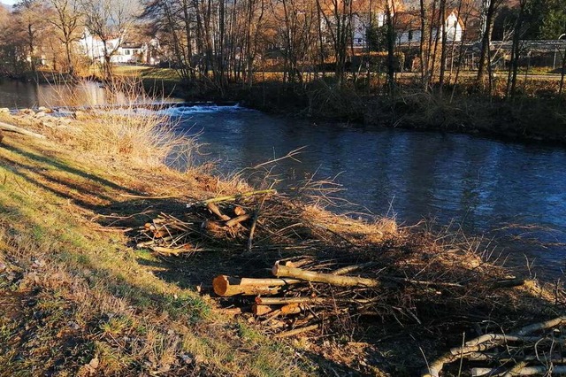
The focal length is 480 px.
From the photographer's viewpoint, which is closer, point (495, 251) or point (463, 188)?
point (495, 251)

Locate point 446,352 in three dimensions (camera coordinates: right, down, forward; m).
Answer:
(1.71, 1.72, 5.04)

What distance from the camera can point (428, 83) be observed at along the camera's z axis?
100 ft

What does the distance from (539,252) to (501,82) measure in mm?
22160

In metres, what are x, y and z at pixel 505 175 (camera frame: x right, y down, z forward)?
(8.16, -0.47, 17.66)

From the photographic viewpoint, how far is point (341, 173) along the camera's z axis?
57.3 ft

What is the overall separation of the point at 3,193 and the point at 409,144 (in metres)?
19.2

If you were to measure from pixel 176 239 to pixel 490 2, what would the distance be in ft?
91.3

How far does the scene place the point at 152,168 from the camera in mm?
14086

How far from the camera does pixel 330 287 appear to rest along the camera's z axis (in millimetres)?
6012

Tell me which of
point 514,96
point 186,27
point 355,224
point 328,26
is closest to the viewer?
point 355,224

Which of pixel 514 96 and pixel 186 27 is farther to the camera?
pixel 186 27

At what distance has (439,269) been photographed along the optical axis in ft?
21.3

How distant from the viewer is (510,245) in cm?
1089

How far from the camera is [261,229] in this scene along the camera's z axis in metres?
7.77

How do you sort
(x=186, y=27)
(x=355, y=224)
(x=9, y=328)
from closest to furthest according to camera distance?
(x=9, y=328)
(x=355, y=224)
(x=186, y=27)

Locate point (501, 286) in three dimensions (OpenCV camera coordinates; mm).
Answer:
(2909, 1299, 6395)

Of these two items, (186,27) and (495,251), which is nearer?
(495,251)

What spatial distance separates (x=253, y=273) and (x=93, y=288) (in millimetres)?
2532

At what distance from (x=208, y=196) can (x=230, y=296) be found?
15.8ft

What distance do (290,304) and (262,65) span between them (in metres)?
36.9

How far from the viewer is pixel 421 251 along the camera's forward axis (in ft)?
22.0

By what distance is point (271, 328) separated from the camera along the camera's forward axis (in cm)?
555
